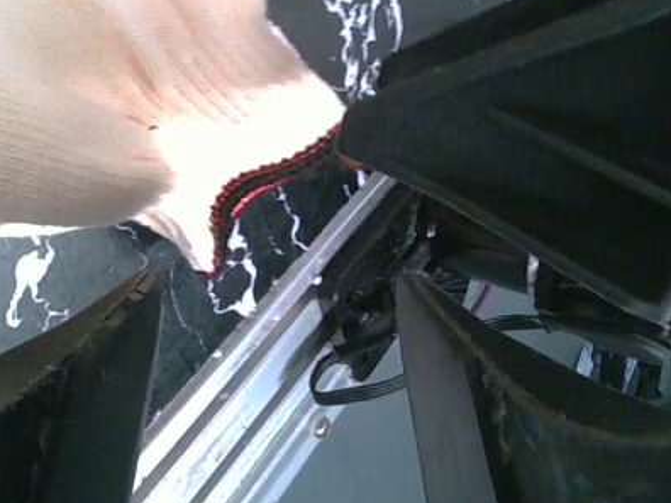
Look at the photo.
Query: What's the spatial distance between point column 361, row 437 and point column 26, row 51? Use m. Number only.
Result: 0.277
Query: What's the spatial distance between point column 204, row 490 and point column 300, row 102? Use m. Number only.
Result: 0.163
Query: What's the spatial distance between point column 241, row 109 and point column 670, row 304? Use m. Number only.
Result: 0.109
Query: What distance separates point column 461, row 283 from the camera? Use m. Number only.
Result: 0.414
